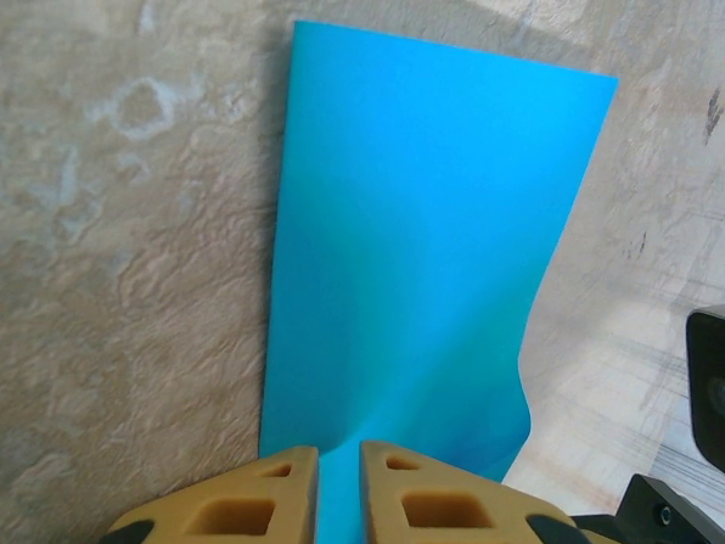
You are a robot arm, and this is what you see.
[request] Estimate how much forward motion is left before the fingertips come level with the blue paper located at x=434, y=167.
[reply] Something like 0.8 inches.
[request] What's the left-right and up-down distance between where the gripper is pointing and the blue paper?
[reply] Move 0.7 inches right and 2.1 inches up to align with the blue paper.
